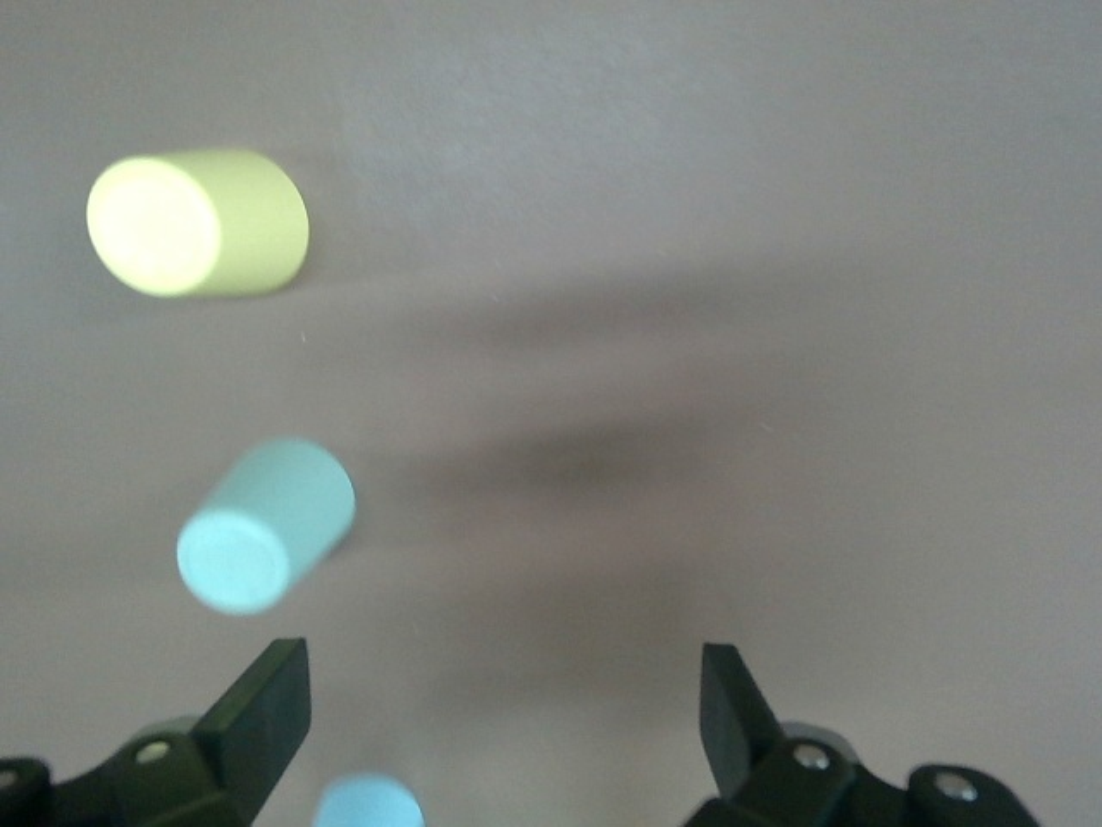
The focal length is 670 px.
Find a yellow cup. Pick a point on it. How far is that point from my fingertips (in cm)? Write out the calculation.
Where the fingertips would meet: at (511, 659), depth ~ 16.4 cm
Yellow cup: at (204, 223), depth ~ 27.8 cm
Ahead = object depth - fingertip depth = 27.8 - 16.4 = 11.4 cm
Right of the fingertips ~ -13.7 cm
Down from the fingertips ~ -14.1 cm
Straight-line distance = sqrt(ahead**2 + right**2 + down**2) = sqrt(11.4**2 + (-13.7)**2 + (-14.1)**2) = 22.7 cm
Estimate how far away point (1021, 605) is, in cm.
42.4
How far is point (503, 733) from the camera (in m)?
0.456
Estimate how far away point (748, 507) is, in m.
0.404
